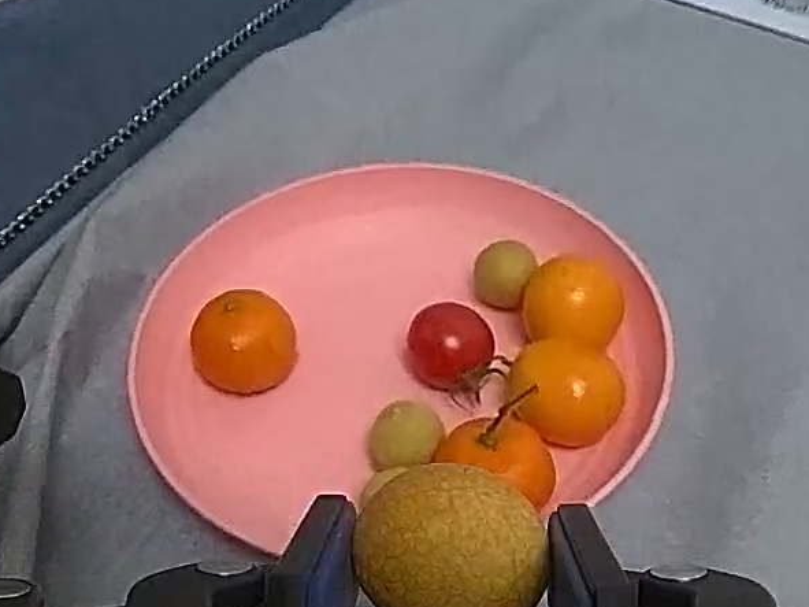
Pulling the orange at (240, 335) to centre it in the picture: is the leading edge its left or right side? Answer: right
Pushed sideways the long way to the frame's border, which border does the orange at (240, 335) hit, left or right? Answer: right
